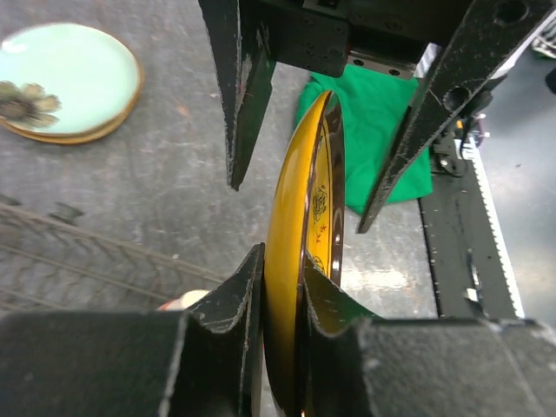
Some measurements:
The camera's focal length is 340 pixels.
Estimate the true distance between the point at (66, 148) and the point at (80, 172). (Unit: centimetres)
=> Around 4.3 centimetres
What is the distance between the camera and the point at (271, 175)? (Unit: centimetres)
=> Around 50.2 centimetres
How far does the point at (80, 172) lie from the point of view of this shot? (Unit: centimetres)
=> Around 45.3 centimetres
whats closer to the camera the point at (491, 125) or the point at (473, 223)
=> The point at (473, 223)
Say the depth of the point at (525, 313). (Unit: centimetres)
=> Around 48.2 centimetres
Depth of the point at (66, 148) from the viewer? (Unit: centimetres)
=> Around 46.3 centimetres
